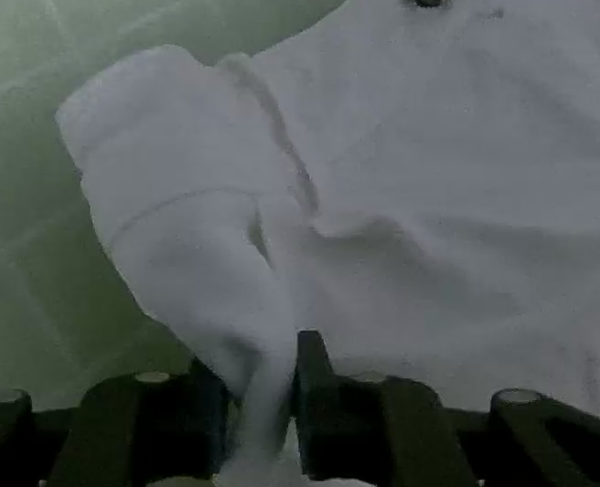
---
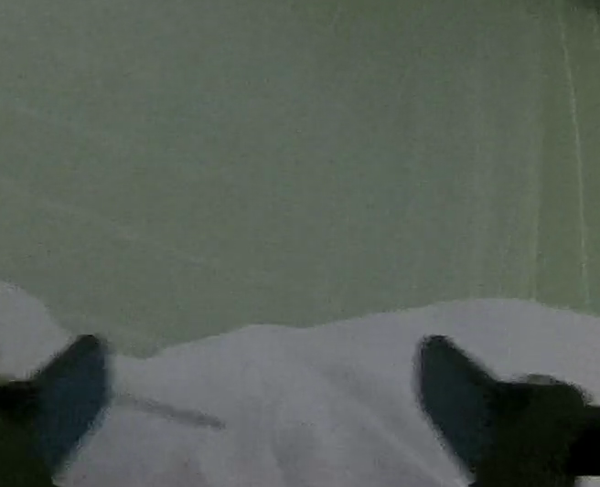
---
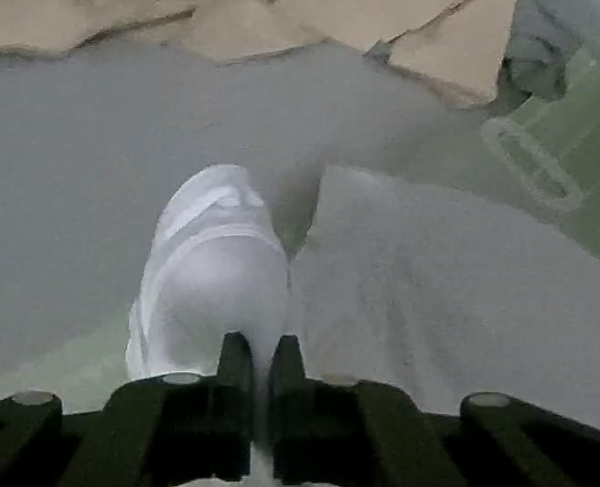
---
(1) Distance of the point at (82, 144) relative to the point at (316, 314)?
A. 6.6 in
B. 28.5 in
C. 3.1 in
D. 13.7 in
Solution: A. 6.6 in
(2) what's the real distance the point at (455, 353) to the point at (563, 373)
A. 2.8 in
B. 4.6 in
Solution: A. 2.8 in
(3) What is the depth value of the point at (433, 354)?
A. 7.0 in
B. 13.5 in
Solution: B. 13.5 in
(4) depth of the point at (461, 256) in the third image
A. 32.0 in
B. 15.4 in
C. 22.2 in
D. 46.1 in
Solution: B. 15.4 in
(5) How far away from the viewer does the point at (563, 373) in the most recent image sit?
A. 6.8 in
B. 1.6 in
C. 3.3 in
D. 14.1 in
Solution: D. 14.1 in
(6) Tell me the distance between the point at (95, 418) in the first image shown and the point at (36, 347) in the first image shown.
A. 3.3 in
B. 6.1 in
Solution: A. 3.3 in
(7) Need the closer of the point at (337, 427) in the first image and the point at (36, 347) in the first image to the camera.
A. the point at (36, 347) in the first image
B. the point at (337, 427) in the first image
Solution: B. the point at (337, 427) in the first image
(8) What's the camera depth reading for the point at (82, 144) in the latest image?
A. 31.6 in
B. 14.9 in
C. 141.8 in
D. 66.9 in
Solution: B. 14.9 in
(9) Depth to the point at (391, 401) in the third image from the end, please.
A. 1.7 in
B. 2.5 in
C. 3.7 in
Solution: C. 3.7 in
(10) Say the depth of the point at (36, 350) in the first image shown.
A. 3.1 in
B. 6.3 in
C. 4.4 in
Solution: B. 6.3 in
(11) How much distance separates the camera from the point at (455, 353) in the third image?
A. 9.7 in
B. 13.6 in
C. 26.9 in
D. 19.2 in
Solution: B. 13.6 in
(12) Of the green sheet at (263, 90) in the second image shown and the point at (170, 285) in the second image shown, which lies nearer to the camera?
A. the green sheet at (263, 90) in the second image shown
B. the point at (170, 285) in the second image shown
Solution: B. the point at (170, 285) in the second image shown
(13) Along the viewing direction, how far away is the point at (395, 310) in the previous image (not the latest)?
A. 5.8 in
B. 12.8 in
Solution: B. 12.8 in
